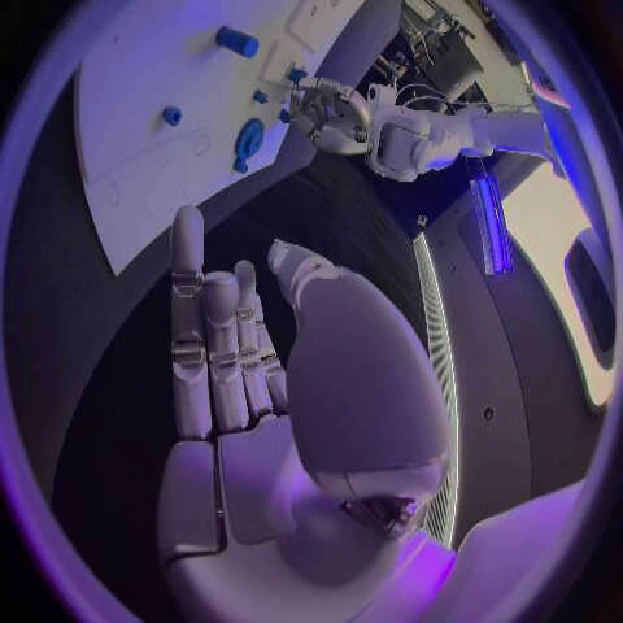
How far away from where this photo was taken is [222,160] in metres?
0.215

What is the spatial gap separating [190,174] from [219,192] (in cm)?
10.6

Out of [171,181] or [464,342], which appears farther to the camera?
[464,342]

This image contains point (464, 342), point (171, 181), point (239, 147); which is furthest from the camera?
point (464, 342)

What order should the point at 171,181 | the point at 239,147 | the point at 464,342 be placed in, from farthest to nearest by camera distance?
the point at 464,342 → the point at 239,147 → the point at 171,181

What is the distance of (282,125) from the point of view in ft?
0.950

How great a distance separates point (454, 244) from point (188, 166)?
2.778 m

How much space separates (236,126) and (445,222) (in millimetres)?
3127

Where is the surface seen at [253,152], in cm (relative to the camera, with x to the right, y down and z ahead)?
(-9.1, -21.9, 24.7)

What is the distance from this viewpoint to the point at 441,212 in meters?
2.177

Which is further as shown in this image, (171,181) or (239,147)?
(239,147)

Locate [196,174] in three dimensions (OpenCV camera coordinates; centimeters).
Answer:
(-15.1, -15.0, 18.4)

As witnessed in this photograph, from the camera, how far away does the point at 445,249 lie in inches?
75.72

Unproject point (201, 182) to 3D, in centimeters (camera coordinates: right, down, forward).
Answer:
(-15.5, -15.2, 20.5)

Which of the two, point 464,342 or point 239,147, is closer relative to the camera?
point 239,147

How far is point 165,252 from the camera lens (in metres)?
0.225

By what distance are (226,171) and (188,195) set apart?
82 mm

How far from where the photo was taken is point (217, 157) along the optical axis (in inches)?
7.90

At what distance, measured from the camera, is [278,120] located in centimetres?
26.3

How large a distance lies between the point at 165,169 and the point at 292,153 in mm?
449

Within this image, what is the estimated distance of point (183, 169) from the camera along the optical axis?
0.157 metres

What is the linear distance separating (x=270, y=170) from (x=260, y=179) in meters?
0.049

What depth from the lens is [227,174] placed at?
0.253 m
